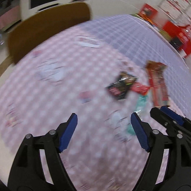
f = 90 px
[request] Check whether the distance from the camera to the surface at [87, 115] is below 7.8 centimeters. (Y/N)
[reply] N
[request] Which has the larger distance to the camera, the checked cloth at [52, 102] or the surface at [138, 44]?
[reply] the surface at [138, 44]
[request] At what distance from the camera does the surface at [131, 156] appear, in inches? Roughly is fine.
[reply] 7 inches
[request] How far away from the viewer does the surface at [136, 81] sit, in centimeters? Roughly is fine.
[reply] 25 centimeters
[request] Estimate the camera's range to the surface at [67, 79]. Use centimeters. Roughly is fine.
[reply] 21 centimeters
